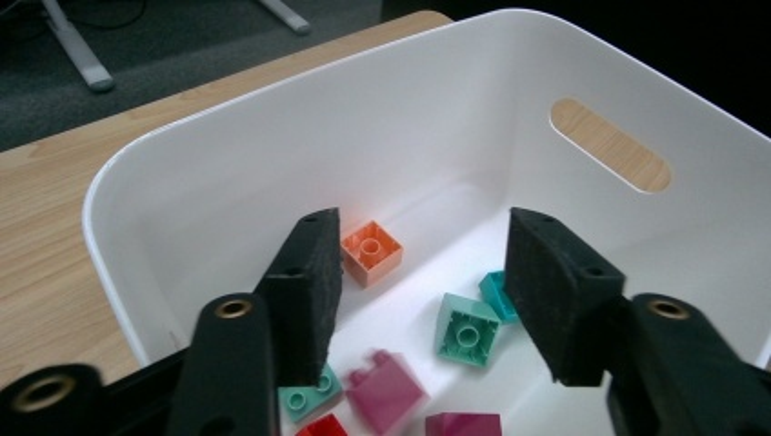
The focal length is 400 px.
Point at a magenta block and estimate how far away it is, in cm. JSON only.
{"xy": [386, 395], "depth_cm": 22.0}
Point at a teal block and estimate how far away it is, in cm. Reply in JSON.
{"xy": [466, 322], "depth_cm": 23.8}
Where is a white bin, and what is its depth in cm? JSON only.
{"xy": [406, 135], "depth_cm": 24.6}
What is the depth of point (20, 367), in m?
0.217
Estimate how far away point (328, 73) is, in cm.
17.2
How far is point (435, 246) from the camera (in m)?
0.296
